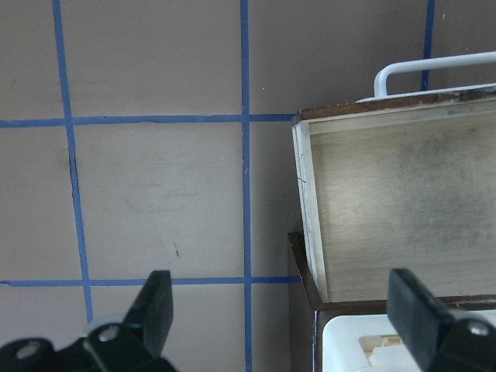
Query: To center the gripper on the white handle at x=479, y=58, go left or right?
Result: right
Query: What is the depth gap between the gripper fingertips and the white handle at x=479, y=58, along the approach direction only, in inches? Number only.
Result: 9
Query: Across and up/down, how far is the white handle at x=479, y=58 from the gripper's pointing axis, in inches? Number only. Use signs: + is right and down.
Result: [8, -5]
